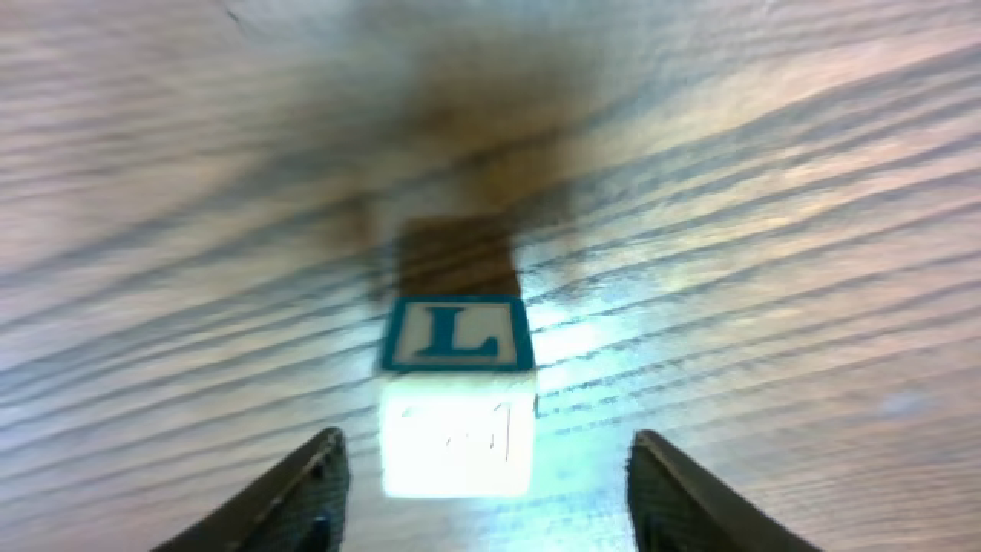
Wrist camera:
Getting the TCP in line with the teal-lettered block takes 0.2 inches to the left and 0.7 inches up.
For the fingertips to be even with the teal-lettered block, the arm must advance 0.6 inches.
